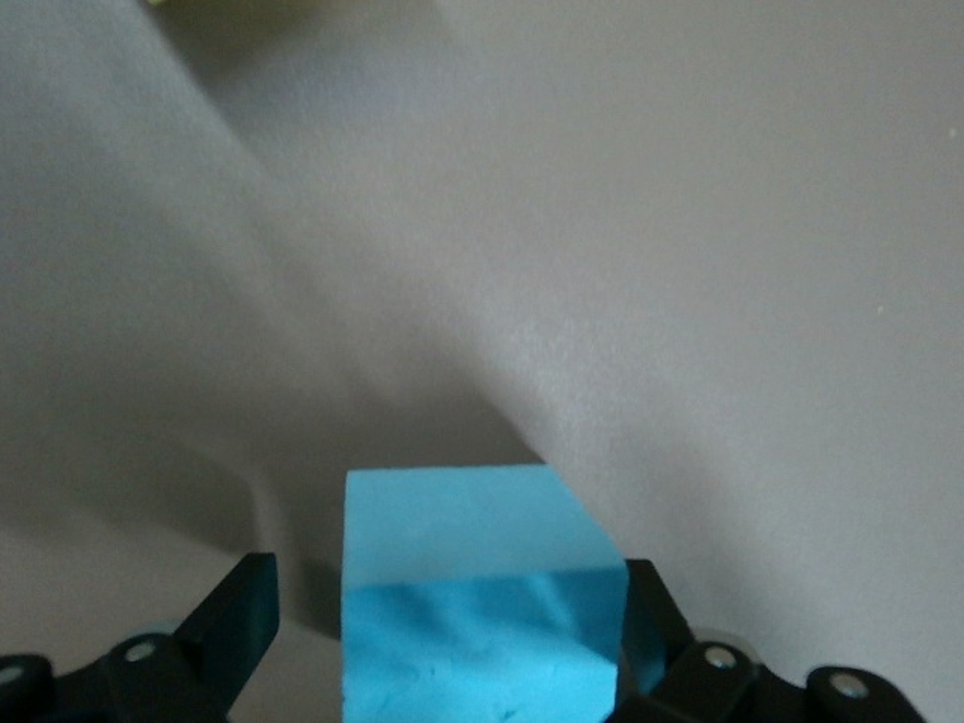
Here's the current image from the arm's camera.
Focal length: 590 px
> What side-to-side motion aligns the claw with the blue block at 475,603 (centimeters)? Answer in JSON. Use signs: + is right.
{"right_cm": 0.8}
